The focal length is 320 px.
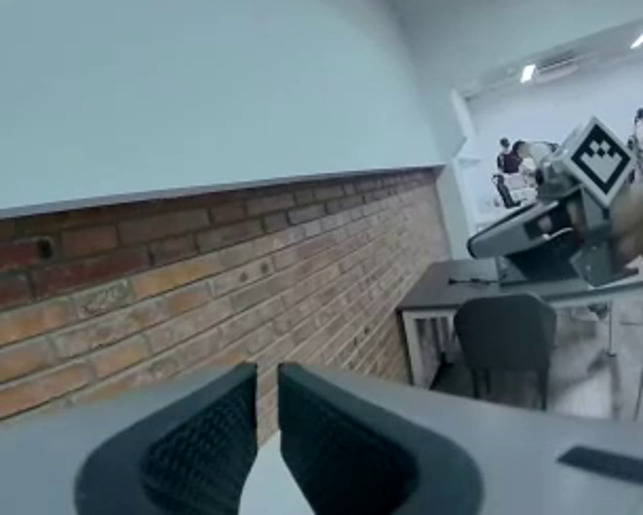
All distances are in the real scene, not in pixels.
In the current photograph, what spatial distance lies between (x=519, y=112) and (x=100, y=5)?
6235mm

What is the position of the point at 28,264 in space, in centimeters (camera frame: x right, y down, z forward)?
(-48.5, 2.8, 39.9)

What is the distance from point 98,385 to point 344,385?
603 mm

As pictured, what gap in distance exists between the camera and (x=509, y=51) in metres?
2.328

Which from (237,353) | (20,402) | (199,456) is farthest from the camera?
(237,353)

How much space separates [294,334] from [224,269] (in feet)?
1.081

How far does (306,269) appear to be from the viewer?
106.7 centimetres

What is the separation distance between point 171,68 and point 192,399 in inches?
25.53

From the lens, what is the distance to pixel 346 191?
1.372 m

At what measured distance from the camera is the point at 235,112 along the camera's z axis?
0.657 m

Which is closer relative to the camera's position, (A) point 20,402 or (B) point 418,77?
(A) point 20,402

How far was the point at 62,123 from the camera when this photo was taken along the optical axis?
0.342 meters

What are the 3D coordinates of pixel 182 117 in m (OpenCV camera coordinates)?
(-0.262, -0.269, 0.532)

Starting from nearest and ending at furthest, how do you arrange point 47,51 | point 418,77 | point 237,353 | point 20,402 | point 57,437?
point 57,437, point 47,51, point 20,402, point 237,353, point 418,77

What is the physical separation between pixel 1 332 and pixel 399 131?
6.176 ft

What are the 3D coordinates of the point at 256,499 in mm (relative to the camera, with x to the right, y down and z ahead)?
(-122, 547, 631)

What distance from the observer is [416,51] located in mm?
2636

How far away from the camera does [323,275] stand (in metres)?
1.148

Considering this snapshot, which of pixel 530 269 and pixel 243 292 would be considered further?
pixel 243 292

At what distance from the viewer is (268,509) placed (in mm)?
598

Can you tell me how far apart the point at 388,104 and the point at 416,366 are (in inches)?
56.51

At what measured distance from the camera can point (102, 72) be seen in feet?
1.284

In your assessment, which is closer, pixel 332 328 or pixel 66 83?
pixel 66 83
